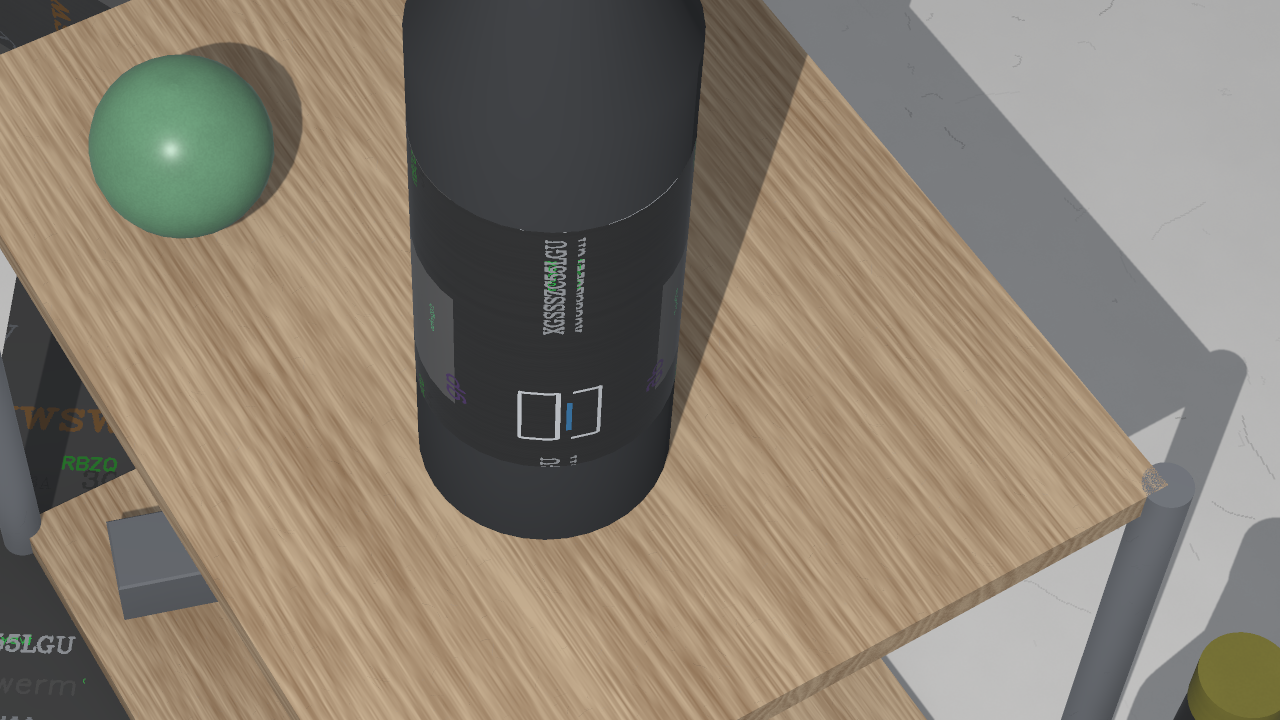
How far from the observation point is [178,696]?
1.138 meters

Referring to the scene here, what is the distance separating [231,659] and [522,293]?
1.376 ft

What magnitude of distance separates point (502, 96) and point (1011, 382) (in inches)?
10.06

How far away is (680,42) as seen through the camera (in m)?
0.726

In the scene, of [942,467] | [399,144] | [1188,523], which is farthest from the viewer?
[1188,523]

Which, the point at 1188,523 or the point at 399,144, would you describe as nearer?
the point at 399,144

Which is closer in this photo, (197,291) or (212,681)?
(197,291)

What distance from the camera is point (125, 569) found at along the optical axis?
3.740ft

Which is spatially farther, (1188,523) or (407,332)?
(1188,523)

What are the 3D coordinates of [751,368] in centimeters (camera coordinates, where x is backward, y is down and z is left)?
(-91.0, 0.3, -3.4)

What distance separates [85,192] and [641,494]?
208 mm

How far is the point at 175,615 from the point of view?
1.158 meters

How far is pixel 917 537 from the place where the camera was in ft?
2.879

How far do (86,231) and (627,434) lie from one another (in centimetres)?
20.2

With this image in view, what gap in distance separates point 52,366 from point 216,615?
147 mm

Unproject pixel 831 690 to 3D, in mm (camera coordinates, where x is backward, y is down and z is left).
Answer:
(-1150, 128, -74)

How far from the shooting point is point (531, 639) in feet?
2.798

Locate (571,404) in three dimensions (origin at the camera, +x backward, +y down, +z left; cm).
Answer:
(-81.4, 1.2, 1.9)

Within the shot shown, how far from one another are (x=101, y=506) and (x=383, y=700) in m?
0.375

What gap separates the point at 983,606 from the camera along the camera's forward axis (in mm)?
1188

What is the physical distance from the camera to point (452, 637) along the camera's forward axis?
2.796ft

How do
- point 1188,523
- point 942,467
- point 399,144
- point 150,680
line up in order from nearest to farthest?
1. point 942,467
2. point 399,144
3. point 150,680
4. point 1188,523

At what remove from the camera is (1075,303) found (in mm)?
1276
